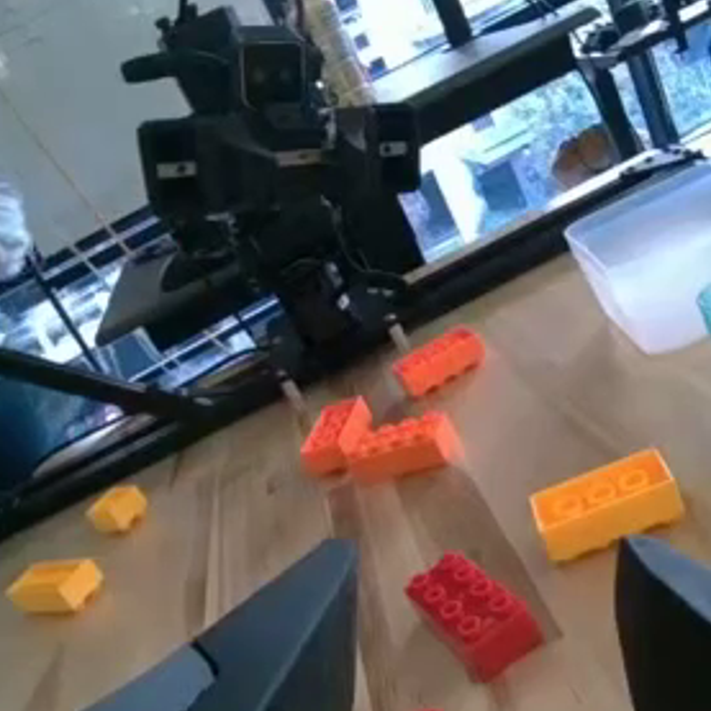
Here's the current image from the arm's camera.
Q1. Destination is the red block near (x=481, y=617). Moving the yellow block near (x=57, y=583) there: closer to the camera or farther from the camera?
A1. closer

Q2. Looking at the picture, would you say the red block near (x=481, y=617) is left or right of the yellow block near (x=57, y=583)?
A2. right

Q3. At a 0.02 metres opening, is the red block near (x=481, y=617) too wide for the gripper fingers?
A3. yes

